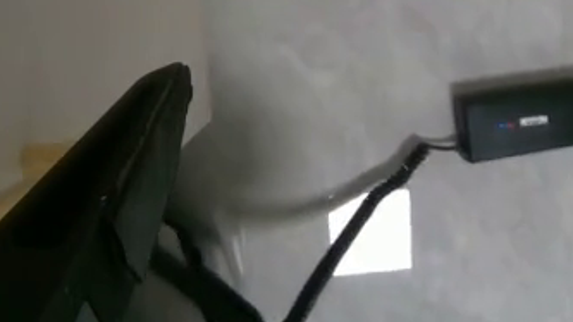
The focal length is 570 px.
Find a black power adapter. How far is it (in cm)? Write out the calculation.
Position in the image: (532, 117)
Edges: (527, 83), (536, 150)
Size in the image = √((536 - 527)² + (150 - 83)²) = 68 px
True size ≈ 9.8 cm
Distance = focal length · true size / size in the image = 570 · 9.8 / 68 = 82.1 cm
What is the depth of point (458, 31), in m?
0.84
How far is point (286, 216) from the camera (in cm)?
83.3
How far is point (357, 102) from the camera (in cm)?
82.9
